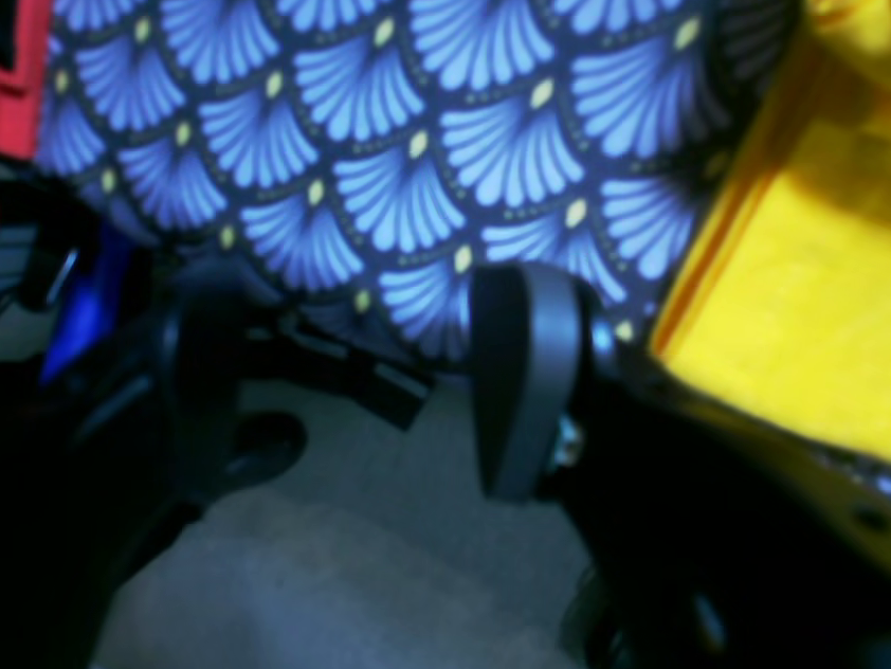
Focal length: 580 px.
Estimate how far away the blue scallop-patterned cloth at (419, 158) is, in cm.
14.2
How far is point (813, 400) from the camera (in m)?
0.113
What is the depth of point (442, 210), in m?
0.134
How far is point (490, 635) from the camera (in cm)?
101.3
